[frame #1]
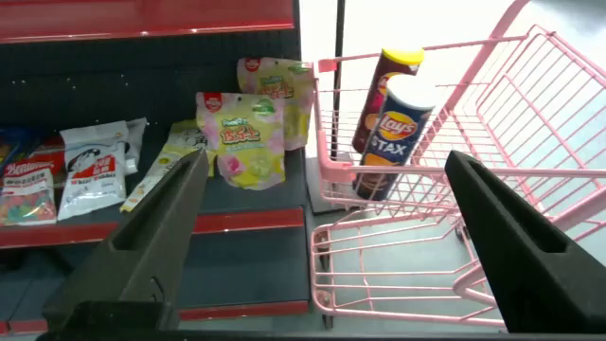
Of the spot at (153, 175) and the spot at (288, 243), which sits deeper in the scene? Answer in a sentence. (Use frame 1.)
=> My answer is the spot at (288, 243).
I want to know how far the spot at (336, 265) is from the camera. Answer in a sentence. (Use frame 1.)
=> It's about 111cm away.
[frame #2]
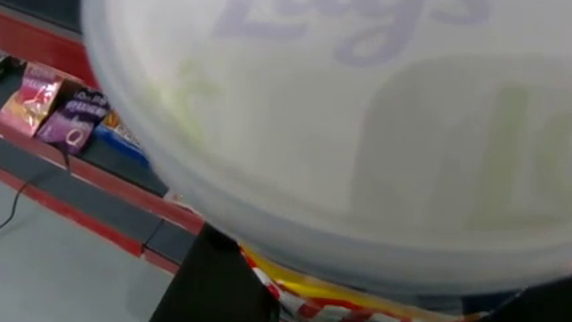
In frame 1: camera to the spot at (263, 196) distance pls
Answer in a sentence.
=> It's about 66cm away.
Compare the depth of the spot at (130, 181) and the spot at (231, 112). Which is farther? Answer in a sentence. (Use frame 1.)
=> The spot at (130, 181) is the more distant one.
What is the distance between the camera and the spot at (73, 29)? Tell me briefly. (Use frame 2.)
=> Estimated at 39cm.
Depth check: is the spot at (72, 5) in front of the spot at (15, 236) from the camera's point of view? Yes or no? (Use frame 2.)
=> Yes
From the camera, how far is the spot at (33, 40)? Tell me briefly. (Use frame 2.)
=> Looks like 42cm.
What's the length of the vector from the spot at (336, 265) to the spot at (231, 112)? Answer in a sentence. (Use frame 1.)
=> I'd say 73cm.
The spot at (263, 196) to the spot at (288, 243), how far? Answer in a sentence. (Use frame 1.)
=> They're about 40cm apart.
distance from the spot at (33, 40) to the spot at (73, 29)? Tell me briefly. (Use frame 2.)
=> Roughly 5cm.
